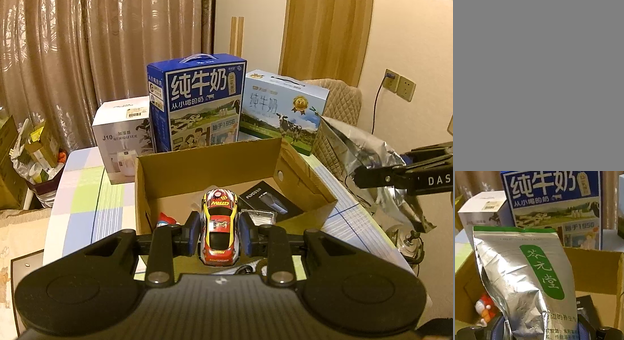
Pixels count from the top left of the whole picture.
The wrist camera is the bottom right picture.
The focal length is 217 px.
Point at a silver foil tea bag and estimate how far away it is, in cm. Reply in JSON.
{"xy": [529, 287], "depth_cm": 12.3}
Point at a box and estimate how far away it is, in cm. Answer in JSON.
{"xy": [597, 271], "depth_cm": 45.1}
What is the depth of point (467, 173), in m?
1.606
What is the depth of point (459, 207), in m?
1.194
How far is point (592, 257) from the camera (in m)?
0.431
